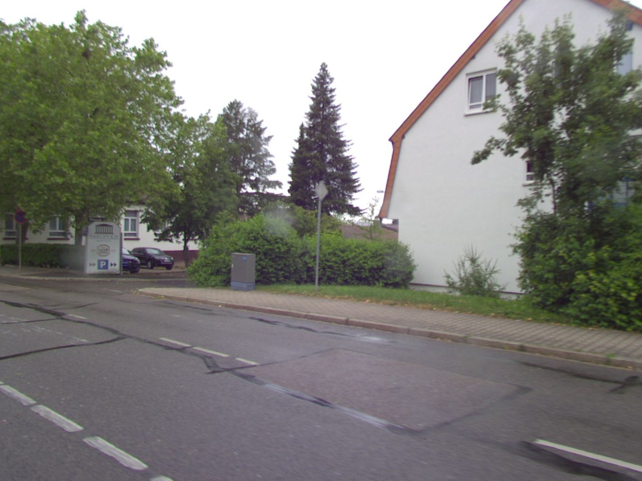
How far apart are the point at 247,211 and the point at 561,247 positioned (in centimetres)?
4611

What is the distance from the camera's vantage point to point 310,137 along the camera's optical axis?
147 feet

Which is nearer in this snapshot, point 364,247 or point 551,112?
point 551,112

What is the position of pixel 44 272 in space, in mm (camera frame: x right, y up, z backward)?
(-14176, -1592, -25313)

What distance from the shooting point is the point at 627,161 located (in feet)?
28.4

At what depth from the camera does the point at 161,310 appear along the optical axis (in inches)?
452

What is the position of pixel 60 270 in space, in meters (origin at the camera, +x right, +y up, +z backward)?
(-13.40, -1.50, -25.43)

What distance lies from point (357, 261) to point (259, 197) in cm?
3643

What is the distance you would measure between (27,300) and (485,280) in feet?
44.1

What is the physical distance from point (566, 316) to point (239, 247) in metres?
10.1

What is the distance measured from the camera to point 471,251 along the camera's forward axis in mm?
18321

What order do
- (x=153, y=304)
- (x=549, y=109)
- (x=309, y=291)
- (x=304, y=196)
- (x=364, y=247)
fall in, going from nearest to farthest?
(x=549, y=109) < (x=153, y=304) < (x=309, y=291) < (x=364, y=247) < (x=304, y=196)

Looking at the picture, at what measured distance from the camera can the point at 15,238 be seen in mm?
31556

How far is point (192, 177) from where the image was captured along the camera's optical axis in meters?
25.0

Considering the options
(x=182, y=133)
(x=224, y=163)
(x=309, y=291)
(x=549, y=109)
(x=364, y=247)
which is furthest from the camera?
(x=224, y=163)

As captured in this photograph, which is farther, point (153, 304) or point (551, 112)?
point (153, 304)

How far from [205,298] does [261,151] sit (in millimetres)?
42713

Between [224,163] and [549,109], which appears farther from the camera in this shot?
[224,163]

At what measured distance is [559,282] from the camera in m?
9.57

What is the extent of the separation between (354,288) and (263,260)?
317cm

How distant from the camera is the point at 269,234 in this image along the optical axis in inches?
639

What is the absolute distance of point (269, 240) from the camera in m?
16.3

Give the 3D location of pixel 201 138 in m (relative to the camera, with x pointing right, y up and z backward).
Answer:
(-6.17, 5.14, -25.37)
